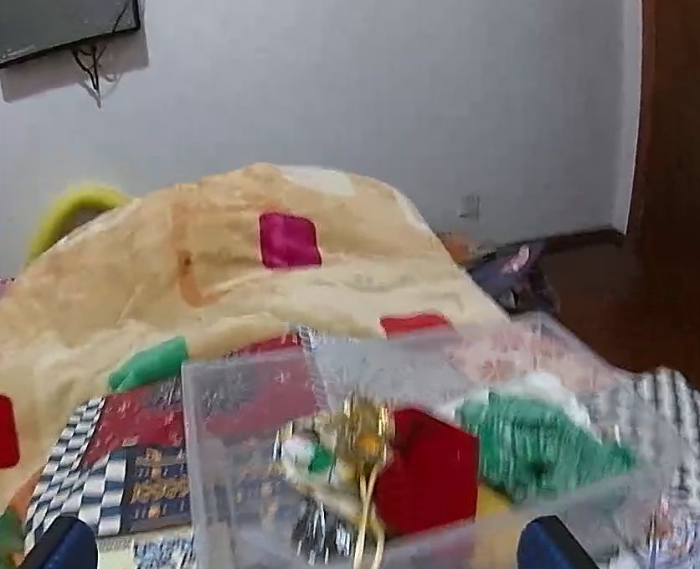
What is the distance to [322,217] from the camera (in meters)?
0.753

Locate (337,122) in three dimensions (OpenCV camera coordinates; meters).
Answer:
(-0.031, -0.504, 1.546)

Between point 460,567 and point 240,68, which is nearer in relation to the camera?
point 460,567

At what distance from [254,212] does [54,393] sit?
0.360 metres

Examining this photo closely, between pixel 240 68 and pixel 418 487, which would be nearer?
pixel 418 487

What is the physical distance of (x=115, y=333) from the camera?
59.8 centimetres

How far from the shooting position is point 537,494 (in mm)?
251

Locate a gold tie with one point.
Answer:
(363, 438)

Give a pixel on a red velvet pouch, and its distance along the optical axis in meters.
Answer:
(430, 476), 0.237 meters

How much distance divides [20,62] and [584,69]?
76.58 inches

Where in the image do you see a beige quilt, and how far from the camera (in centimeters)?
(242,287), 63.9 centimeters

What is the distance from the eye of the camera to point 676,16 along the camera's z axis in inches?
60.50

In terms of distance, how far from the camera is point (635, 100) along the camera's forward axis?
189.9 centimetres

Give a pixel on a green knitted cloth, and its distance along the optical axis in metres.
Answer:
(539, 442), 0.262 metres

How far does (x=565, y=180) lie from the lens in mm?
1990

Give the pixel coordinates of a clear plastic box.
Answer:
[225, 472]

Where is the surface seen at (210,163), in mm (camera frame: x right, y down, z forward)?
(-397, -362, 1443)

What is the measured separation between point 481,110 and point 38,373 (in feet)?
5.317

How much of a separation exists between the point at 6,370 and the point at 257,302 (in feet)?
1.083

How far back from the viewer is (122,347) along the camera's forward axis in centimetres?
57.0

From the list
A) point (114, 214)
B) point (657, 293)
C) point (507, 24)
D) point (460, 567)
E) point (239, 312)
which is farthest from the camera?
point (657, 293)

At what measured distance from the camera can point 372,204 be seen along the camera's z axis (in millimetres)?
816
